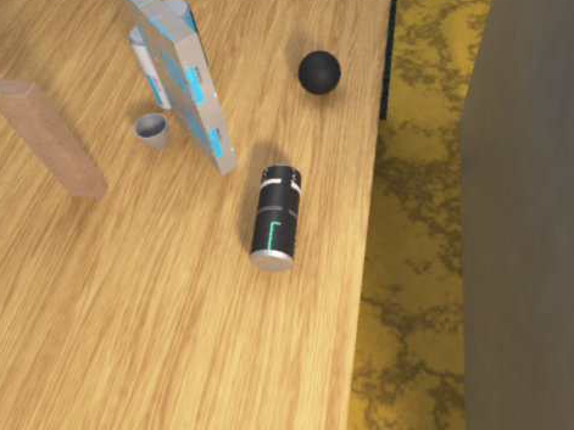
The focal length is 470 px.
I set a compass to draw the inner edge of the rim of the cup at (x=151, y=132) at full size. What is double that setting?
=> approximately 4.8 cm
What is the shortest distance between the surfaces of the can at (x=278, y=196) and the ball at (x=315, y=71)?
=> approximately 15.8 cm
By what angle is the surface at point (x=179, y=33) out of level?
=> approximately 1 degree
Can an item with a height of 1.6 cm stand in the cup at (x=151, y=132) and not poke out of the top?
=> yes
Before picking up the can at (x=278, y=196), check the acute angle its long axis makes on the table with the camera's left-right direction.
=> approximately 84 degrees
